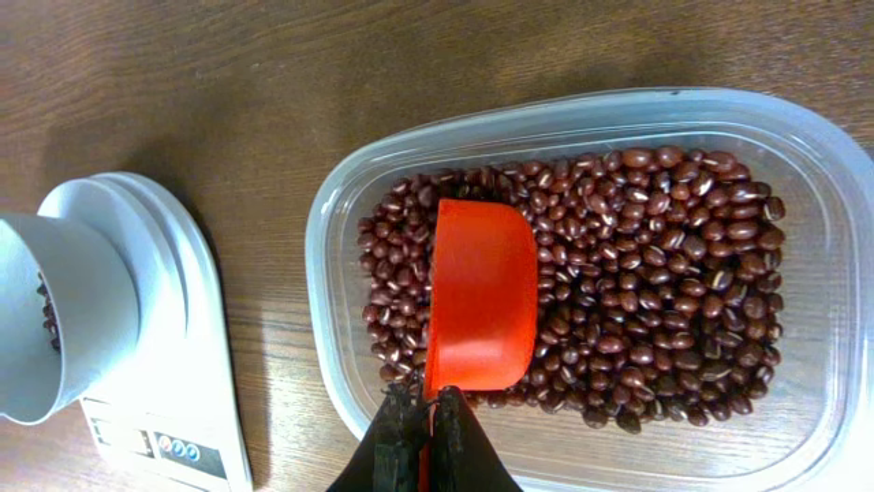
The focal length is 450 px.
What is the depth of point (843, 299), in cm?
10.8
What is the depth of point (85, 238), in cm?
24.4
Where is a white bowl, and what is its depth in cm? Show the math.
Position in the image: (52, 246)
Opposite edges: (69, 222), (69, 403)
Size in pixels = 403 - 222 = 181 px
Actual size ≈ 9.8 cm
Depth = focal length * actual size / size in pixels = 450 * 9.8 / 181 = 24.4 cm
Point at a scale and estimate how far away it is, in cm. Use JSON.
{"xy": [159, 407], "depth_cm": 29.6}
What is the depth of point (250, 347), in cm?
28.2
